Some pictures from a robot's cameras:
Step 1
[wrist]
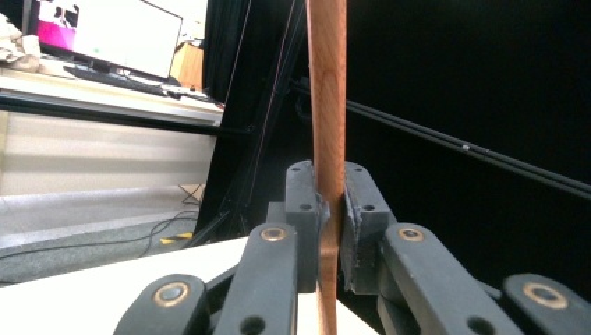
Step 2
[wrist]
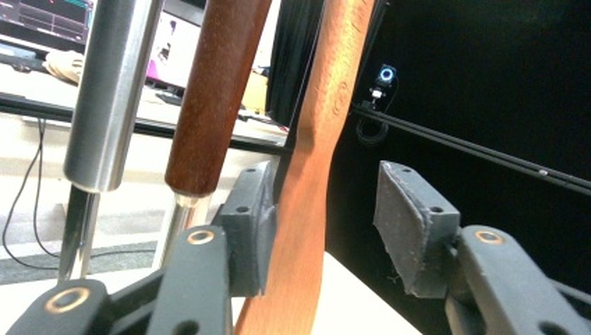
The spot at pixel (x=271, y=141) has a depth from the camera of 5 ft.
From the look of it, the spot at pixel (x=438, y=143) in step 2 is 4 ft from the camera.
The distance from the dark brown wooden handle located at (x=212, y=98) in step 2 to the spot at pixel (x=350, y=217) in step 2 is 5 ft.
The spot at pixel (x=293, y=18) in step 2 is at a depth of 6 ft.
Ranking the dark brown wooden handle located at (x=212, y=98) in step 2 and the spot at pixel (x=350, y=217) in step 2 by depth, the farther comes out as the spot at pixel (x=350, y=217) in step 2.
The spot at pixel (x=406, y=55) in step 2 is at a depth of 4 ft.
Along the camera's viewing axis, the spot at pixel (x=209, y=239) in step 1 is 5 ft out.
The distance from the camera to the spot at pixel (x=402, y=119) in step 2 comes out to 4 ft.
